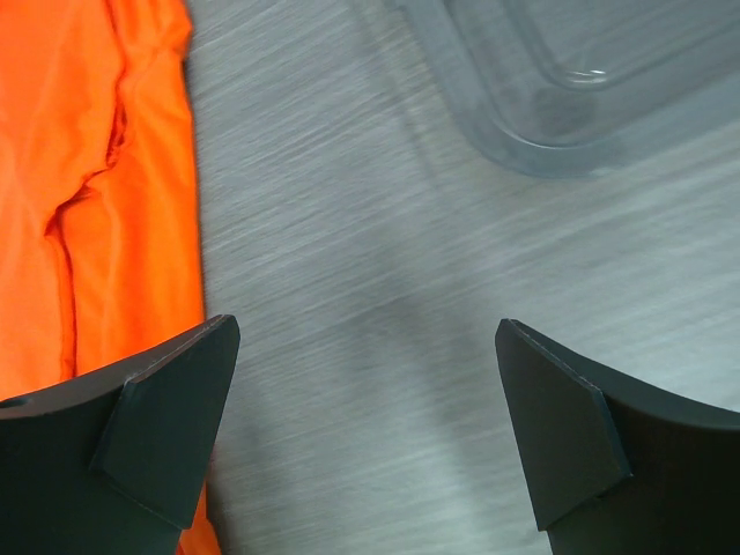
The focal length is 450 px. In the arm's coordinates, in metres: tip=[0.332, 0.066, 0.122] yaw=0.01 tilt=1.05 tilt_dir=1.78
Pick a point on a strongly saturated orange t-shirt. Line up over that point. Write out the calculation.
Strongly saturated orange t-shirt: at (101, 283)
Spot straight below the gripper: (428, 335)
Offset right in the image ~ -0.217 m
Offset up in the image ~ 0.034 m
Image right, in the arm's axes = (cos(yaw), sin(yaw)) = (cos(0.01), sin(0.01)) = (1.000, 0.010)
Image up, in the arm's axes = (-sin(yaw), cos(yaw)) = (-0.010, 1.000)
Move = offset right * image right + offset up * image up = -0.217 * (1.000, 0.010) + 0.034 * (-0.010, 1.000) = (-0.217, 0.032) m
New position = tip + move = (0.332, 0.066) + (-0.217, 0.032) = (0.115, 0.098) m
Length of the move = sqrt((-0.217)**2 + 0.032**2) = 0.219 m
Lined up to begin with (within 0.02 m)? 0.219 >= 0.02, so no
